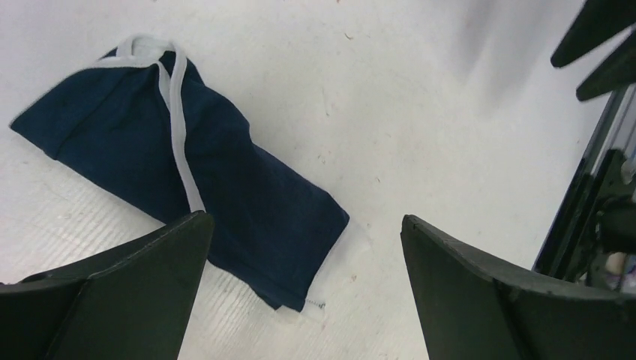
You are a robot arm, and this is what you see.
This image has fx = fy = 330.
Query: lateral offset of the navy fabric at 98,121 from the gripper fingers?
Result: Laterally, the navy fabric at 98,121 lies away from the gripper tips by 11.6 centimeters left.
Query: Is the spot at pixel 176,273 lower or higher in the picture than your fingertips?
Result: The spot at pixel 176,273 is lower in the picture.
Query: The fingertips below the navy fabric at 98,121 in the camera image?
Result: Yes.
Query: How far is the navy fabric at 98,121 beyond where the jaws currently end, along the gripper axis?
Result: Along where the gripper points, the separation between its tips and the navy fabric at 98,121 is 5.7 centimeters.
